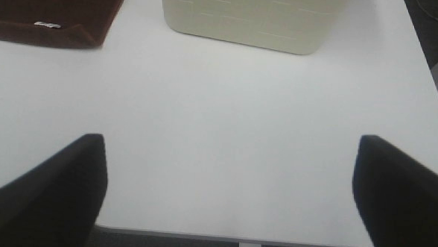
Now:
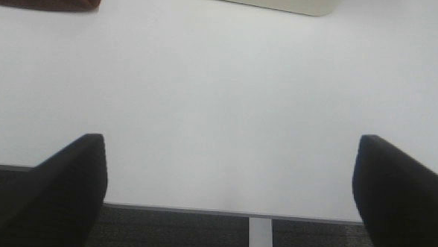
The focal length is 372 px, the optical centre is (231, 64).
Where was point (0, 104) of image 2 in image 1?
[9, 133]
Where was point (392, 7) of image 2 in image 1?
[372, 47]
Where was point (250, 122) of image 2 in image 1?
[241, 153]
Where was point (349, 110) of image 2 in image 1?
[332, 143]
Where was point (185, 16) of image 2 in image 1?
[182, 53]
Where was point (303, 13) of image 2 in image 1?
[290, 52]
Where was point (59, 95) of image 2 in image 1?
[65, 126]
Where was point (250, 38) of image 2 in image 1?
[242, 74]
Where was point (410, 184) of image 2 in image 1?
on the gripper
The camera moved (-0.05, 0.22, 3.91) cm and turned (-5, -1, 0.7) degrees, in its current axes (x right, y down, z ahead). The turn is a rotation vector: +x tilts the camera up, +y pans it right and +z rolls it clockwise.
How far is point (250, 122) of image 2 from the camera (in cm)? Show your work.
Same point in image 1: (241, 153)
Lens distortion: small
Corrected for the turn = (241, 153) rotated by (5, 1, -0.7) degrees = (248, 119)
Parallax in y = 119 − 122 = -3 px, too small to triangulate
Depth ≈ 39.2 cm
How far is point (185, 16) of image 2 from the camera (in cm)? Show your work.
Same point in image 1: (182, 53)
Lens distortion: small
Corrected for the turn = (182, 53) rotated by (5, 1, -0.7) degrees = (188, 21)
Parallax in y = 21 − 16 = 5 px, too small to triangulate
Depth ≈ 46.2 cm
